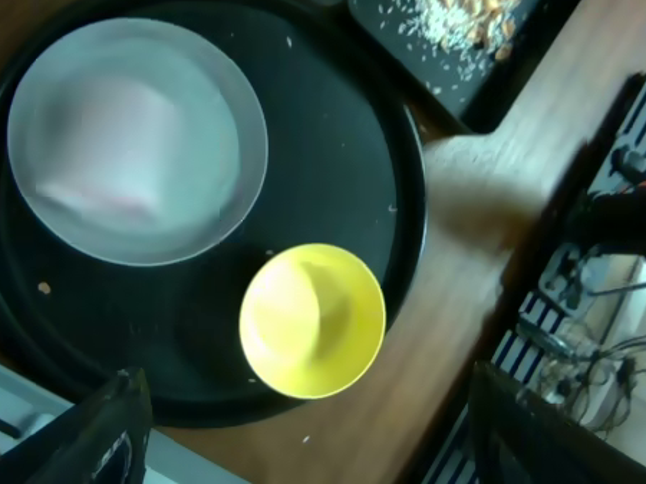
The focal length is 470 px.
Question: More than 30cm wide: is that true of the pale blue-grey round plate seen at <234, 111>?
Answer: Nope.

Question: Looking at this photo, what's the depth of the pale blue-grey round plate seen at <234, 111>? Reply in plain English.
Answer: The estimated depth of the pale blue-grey round plate seen at <234, 111> from the camera is 0.387m.

